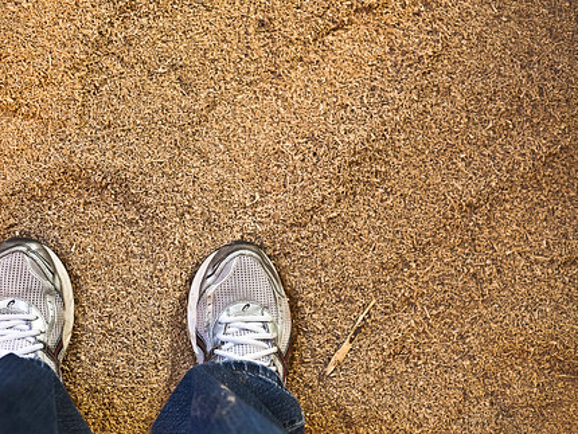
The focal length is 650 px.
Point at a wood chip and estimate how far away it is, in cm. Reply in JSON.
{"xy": [347, 341], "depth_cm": 70.6}
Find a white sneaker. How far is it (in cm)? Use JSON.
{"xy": [239, 309], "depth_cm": 69.1}
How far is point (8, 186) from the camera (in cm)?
68.9
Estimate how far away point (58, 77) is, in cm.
68.7
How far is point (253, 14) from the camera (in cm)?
69.2
